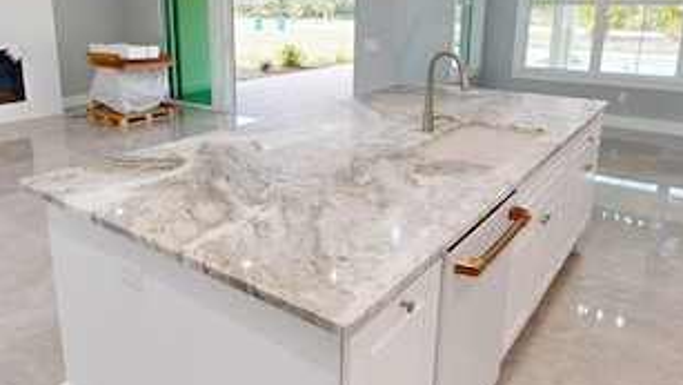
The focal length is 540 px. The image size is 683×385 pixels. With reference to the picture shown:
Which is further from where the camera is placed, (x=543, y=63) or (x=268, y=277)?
(x=543, y=63)

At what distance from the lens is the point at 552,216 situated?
2.50m

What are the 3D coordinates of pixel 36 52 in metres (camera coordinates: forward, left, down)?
(6.03, 3.67, -1.68)

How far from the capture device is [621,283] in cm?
302

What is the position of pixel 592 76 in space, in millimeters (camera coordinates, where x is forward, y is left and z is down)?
(6339, -2857, -1371)

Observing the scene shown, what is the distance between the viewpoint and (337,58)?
1239 centimetres

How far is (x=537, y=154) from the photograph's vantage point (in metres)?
2.11

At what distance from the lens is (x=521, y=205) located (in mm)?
2010

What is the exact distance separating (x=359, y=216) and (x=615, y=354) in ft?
5.14

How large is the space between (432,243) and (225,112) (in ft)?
18.5

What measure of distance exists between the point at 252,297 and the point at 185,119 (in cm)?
544

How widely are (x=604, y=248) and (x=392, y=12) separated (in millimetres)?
2636

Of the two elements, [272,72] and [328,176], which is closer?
[328,176]

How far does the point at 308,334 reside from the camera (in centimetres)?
117

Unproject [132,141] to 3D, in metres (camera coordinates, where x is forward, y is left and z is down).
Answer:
(5.28, 2.13, -0.53)

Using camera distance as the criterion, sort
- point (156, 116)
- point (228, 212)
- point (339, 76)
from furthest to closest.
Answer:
point (339, 76) > point (156, 116) > point (228, 212)

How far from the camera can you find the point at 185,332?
143 cm

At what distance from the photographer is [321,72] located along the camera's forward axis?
11.0 m

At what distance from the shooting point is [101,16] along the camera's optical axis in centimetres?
695

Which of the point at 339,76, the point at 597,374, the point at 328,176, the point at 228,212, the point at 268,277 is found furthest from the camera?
the point at 339,76

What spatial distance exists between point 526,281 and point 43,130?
5.38 m

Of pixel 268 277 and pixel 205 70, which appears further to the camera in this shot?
pixel 205 70

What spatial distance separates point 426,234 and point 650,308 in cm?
194
